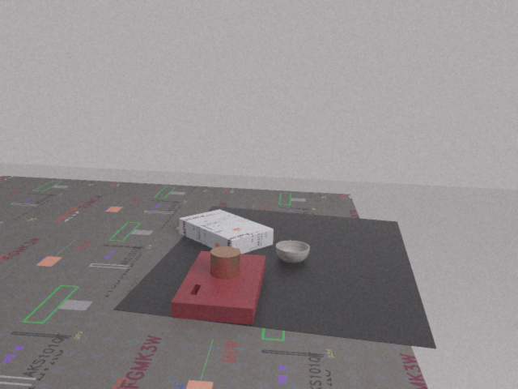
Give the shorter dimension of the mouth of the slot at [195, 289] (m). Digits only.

0.010

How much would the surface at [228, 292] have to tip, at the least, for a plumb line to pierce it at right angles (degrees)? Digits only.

0

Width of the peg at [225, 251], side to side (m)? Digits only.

0.047

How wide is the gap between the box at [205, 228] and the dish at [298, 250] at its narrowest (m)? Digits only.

0.042

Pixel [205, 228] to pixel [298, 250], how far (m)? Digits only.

0.182

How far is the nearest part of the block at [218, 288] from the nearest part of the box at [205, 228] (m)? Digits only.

0.039

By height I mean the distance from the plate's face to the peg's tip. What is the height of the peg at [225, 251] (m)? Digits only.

0.036

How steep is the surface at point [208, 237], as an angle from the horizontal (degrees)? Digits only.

90

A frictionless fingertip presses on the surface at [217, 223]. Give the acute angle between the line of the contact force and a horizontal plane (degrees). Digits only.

90

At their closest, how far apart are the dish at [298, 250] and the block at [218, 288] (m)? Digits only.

0.040

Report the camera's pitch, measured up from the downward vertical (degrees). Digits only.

75

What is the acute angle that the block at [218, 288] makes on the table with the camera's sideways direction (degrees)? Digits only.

84

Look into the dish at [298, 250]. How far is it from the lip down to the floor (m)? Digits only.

0.018

